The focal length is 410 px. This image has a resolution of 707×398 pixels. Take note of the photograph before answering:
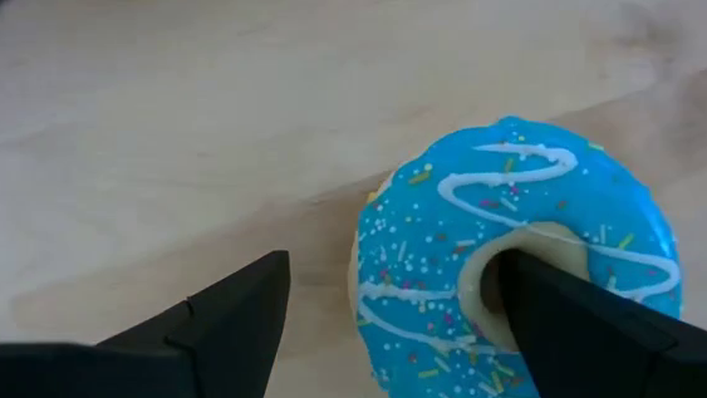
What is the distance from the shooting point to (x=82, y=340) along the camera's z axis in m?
0.124

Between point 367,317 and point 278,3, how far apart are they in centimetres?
9.8

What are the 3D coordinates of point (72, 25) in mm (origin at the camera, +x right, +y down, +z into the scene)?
(-87, -53, 126)

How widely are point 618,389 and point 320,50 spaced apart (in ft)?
0.368

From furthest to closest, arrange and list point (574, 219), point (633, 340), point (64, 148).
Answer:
1. point (64, 148)
2. point (574, 219)
3. point (633, 340)

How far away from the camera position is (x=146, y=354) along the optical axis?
1.91 inches

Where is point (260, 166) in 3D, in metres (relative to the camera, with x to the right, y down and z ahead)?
(-0.029, -0.010, 0.126)

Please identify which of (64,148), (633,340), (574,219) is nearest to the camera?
(633,340)

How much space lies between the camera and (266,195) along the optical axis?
0.412 feet

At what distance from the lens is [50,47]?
0.126 meters

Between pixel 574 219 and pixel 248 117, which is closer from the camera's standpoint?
pixel 574 219

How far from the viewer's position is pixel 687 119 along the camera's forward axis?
128mm

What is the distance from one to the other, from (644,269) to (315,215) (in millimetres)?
85

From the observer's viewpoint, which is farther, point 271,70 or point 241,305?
point 271,70

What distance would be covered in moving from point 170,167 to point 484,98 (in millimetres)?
100

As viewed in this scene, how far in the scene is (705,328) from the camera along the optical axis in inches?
4.99

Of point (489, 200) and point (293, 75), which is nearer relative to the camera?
point (489, 200)

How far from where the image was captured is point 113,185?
4.92 inches

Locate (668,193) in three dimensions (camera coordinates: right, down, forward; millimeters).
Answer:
(101, -2, 127)

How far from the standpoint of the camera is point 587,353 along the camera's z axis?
7.1 centimetres

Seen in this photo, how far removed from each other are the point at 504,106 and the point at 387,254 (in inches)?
2.60

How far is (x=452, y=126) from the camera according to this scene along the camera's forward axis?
12.7cm
